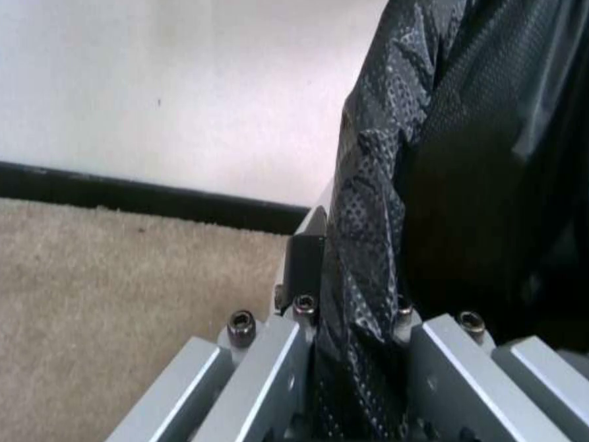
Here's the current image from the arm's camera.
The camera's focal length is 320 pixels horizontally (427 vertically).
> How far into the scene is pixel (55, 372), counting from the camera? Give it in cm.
40.6 centimetres
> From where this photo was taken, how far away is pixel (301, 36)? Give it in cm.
43.9 centimetres
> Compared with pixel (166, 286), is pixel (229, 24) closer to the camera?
yep
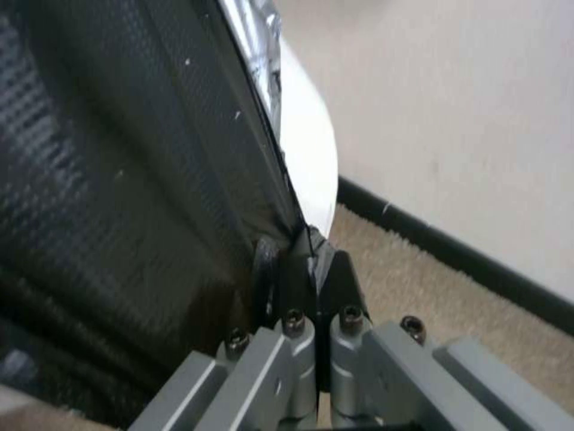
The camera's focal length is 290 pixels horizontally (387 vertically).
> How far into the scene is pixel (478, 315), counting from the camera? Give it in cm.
52.2 centimetres
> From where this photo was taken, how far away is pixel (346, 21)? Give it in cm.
44.0 centimetres
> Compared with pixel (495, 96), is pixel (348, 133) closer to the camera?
nope
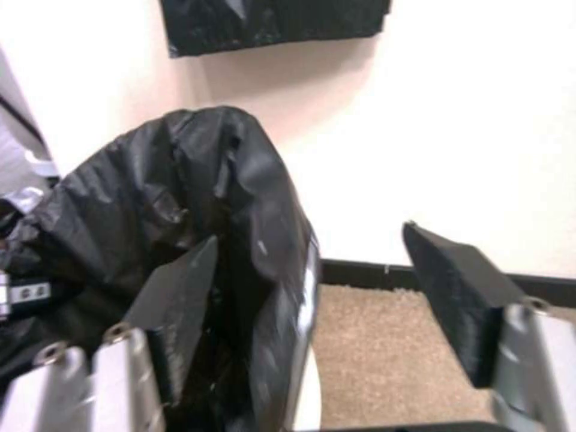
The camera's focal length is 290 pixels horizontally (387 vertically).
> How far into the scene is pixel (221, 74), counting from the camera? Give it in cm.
52.8 centimetres
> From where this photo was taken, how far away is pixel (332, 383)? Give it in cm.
54.6 centimetres
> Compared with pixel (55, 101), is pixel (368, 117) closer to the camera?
yep
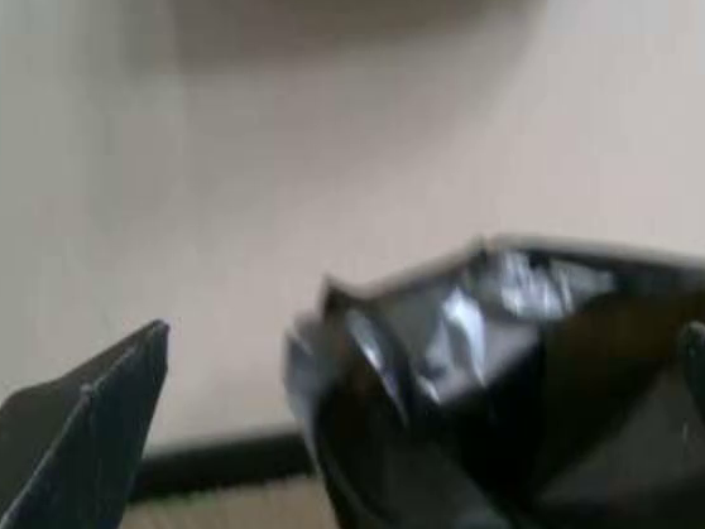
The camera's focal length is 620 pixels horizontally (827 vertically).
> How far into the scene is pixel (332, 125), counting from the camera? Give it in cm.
49.8 centimetres
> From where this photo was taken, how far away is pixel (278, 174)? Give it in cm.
50.2 centimetres
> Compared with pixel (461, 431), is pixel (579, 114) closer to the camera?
nope
